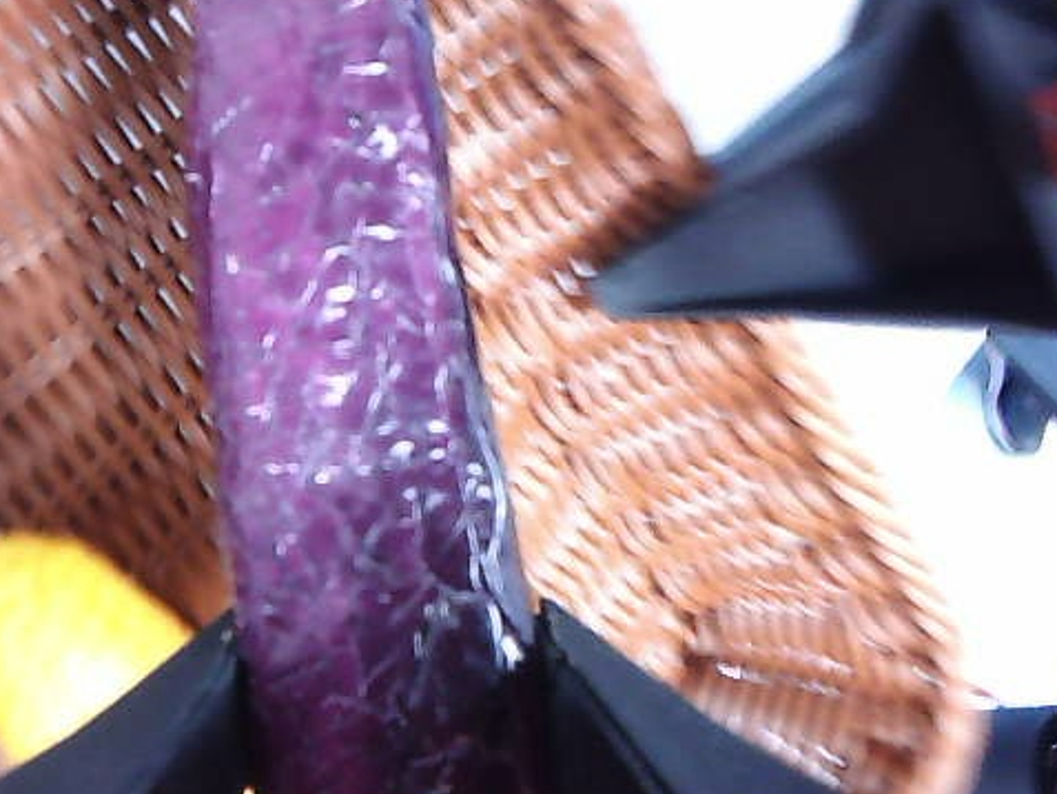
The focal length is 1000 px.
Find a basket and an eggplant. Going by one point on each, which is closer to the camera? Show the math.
Basket: at (725, 497), depth ≈ 24.6 cm
Eggplant: at (382, 591), depth ≈ 10.3 cm
Compare the depths: 10.3 < 24.6
Closer to the camera: eggplant
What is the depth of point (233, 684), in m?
0.104
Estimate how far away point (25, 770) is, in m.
0.081
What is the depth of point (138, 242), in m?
0.230
